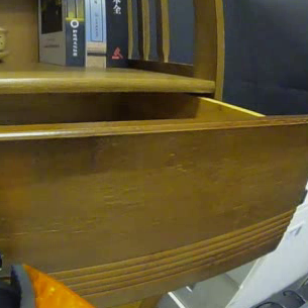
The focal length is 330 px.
* **viewer distance to the spot at (x=191, y=99) (centimeters):** 37.0
* **more distant of the spot at (x=56, y=206) / the spot at (x=110, y=251):** spot at (x=110, y=251)
* **the spot at (x=163, y=252) camera range (centimeters):** 19.9
